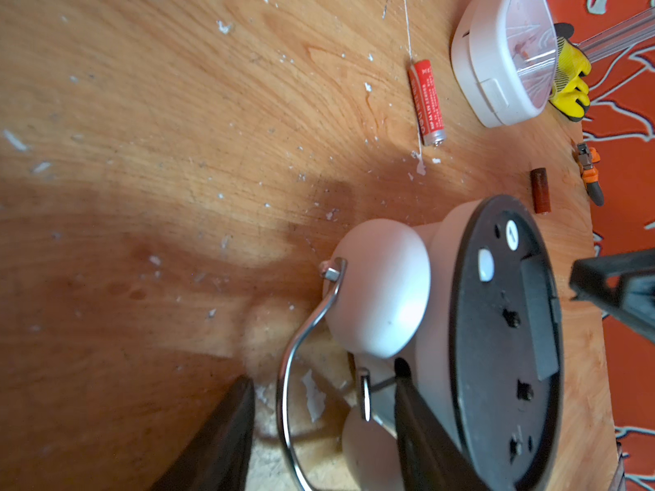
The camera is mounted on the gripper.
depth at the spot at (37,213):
6.9cm.
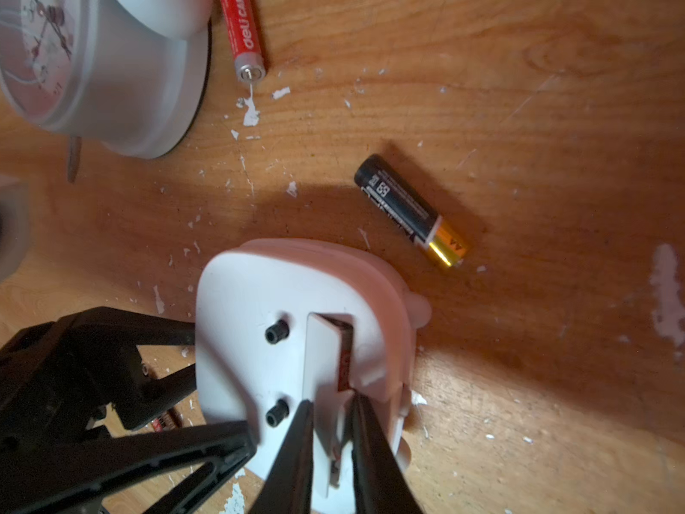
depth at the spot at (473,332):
11.3cm.
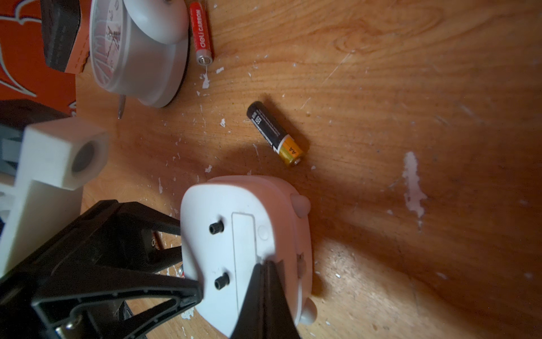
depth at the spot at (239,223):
10.4cm.
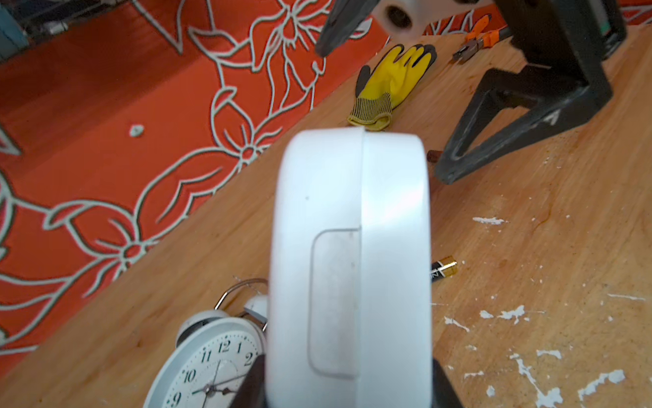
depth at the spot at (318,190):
8.0cm.
